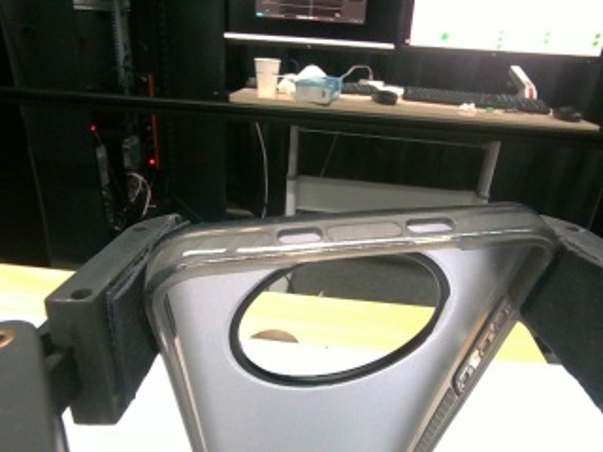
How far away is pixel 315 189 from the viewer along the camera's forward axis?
1.687 m

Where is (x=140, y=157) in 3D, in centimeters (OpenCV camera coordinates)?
(-75.3, -32.3, 194.3)

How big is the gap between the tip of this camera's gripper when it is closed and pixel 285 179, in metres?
1.644

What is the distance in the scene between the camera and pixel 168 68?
1.835 meters

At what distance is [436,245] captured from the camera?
2.90 inches

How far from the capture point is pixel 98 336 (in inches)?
2.70

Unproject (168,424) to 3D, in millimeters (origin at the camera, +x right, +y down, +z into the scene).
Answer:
(-89, 133, 276)

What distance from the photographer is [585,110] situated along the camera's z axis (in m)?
1.745

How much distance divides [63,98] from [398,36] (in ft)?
3.432

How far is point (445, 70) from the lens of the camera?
5.254 ft

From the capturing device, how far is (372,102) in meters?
1.231

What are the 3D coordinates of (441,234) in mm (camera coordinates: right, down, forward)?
(26, 2, 74)

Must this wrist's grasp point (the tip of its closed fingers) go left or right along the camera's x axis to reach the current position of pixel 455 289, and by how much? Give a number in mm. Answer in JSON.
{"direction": "right", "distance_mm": 19}

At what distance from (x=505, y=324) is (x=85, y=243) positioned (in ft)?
5.588

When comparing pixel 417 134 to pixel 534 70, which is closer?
pixel 417 134

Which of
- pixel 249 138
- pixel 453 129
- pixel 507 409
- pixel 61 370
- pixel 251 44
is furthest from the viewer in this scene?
pixel 249 138

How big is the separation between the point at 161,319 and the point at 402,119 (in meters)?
0.989

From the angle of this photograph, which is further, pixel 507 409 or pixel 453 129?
pixel 453 129

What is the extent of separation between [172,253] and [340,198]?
64.63 inches

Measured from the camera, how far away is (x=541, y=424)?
0.284 metres

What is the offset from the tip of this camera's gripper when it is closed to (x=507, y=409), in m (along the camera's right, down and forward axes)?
(0.139, 0.128, 0.182)

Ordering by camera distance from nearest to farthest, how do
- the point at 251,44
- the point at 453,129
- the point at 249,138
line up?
the point at 453,129
the point at 251,44
the point at 249,138

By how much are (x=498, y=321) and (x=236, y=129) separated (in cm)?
169.2

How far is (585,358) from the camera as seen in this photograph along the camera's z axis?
0.256 ft

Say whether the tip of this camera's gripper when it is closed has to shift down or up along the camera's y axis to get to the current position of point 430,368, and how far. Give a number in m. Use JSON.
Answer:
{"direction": "down", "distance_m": 0.027}

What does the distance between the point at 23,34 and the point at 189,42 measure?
1.798 feet

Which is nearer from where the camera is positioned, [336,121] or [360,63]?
[336,121]
